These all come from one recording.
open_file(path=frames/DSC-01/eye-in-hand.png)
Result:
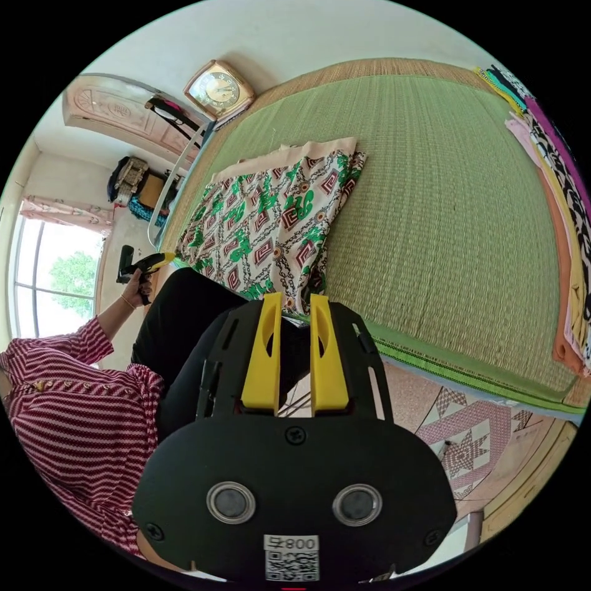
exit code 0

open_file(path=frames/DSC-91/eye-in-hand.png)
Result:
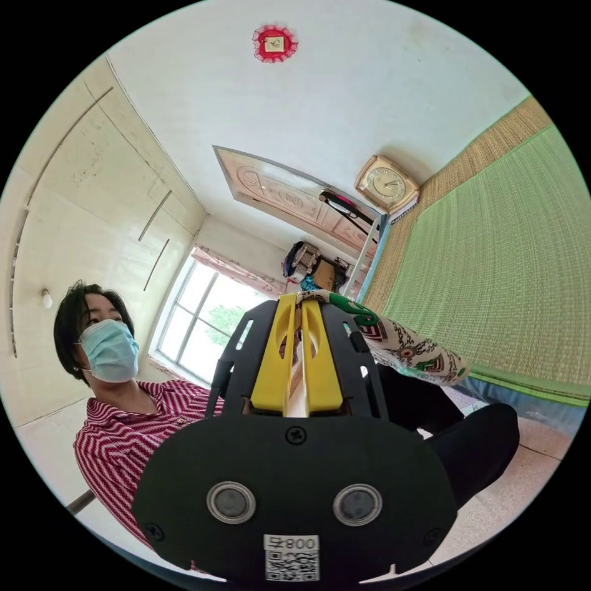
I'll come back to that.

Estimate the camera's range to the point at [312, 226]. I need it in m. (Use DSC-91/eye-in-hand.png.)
It's roughly 2.500m from the lens.
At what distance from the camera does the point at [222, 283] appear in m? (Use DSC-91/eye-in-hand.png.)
Depth: 3.906m.
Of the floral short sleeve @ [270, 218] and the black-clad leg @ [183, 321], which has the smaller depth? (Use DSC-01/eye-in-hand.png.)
The floral short sleeve.
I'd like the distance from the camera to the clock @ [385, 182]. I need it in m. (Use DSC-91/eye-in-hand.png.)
The depth is 1.017m.
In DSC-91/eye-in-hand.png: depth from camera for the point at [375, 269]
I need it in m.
I'd say 1.220m.
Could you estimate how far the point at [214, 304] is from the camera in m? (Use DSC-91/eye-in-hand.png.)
It's roughly 3.898m from the lens.
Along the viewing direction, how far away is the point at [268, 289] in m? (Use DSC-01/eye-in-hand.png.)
Maybe 0.325m.
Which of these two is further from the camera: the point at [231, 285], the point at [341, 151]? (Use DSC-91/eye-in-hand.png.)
The point at [231, 285] is further away.
